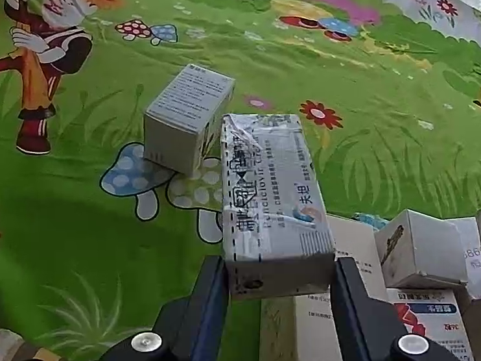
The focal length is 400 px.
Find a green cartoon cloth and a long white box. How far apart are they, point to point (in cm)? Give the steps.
Green cartoon cloth: pixel (38, 233), depth: about 20.4 cm
Long white box: pixel (271, 207), depth: about 12.8 cm
Difference across the image: about 14.2 cm
Depth difference = 20.4 - 12.8 = 7.6 cm
Straight-line distance = sqrt(difference across the image^2 + depth difference^2) = sqrt(14.2^2 + 7.6^2) = 16.1 cm
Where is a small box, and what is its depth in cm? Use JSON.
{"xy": [187, 123], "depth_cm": 24.5}
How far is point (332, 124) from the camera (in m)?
0.358
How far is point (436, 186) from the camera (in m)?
0.344
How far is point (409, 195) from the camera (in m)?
0.325
